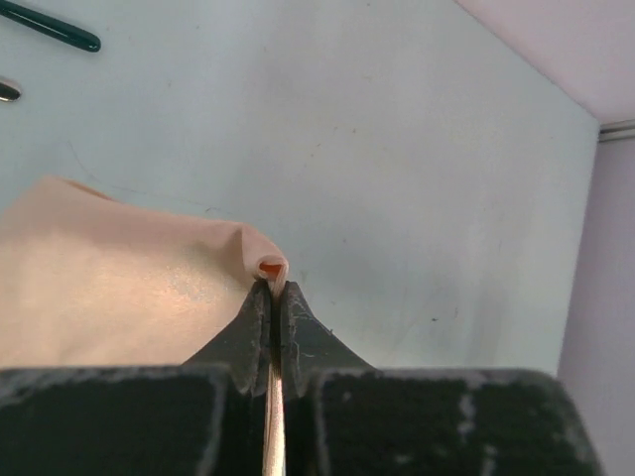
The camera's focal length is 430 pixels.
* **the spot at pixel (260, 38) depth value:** 45cm
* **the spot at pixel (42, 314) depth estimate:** 33cm
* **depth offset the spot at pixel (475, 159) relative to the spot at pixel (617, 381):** -14cm
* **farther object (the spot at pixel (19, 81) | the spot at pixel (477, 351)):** the spot at pixel (477, 351)
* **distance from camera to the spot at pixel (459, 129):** 63cm
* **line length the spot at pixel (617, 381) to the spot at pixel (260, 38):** 83cm
